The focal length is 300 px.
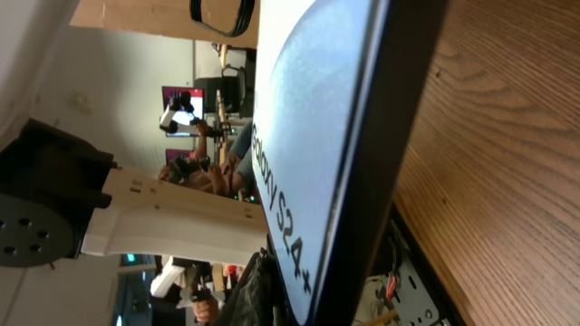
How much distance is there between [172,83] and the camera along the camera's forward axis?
3.737 metres

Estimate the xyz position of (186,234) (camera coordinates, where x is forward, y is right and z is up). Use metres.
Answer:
(0.250, -0.086, -0.062)

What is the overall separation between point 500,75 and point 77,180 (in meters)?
0.373

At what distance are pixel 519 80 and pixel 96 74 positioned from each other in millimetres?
4249

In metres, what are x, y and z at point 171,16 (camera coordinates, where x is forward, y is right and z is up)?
(0.684, -0.271, 0.340)

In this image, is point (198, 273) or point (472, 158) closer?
point (472, 158)

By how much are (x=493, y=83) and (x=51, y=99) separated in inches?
174.90

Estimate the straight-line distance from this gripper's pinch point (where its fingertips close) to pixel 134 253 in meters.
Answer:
0.193

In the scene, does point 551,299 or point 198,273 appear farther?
point 198,273

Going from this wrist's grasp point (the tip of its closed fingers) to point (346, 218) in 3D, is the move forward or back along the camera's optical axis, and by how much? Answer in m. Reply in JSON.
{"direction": "back", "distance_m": 0.050}

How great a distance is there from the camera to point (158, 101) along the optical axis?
375.1cm

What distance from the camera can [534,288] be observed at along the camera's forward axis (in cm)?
24.3

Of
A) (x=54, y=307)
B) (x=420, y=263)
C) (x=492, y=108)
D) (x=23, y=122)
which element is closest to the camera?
(x=23, y=122)

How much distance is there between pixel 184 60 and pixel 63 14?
12.841ft

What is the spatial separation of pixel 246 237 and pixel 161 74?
3915 millimetres

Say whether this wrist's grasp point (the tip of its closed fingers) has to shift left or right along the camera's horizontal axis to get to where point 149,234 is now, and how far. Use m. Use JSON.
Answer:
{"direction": "left", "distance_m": 0.111}

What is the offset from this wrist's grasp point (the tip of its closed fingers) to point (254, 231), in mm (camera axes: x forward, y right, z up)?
(182, -31, -31)

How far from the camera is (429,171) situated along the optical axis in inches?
13.84

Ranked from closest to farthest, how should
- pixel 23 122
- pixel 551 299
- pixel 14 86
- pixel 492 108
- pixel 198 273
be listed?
pixel 14 86 → pixel 23 122 → pixel 551 299 → pixel 492 108 → pixel 198 273

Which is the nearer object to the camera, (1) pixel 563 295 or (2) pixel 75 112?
(1) pixel 563 295

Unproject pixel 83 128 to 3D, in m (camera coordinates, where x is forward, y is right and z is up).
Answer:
(3.666, -2.561, 0.421)

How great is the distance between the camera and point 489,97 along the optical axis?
0.916 feet

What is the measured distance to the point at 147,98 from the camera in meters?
3.719

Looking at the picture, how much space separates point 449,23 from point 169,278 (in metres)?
1.055

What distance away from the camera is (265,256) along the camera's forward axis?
0.283ft

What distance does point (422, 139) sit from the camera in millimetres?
361

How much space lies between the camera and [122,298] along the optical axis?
3.599 m
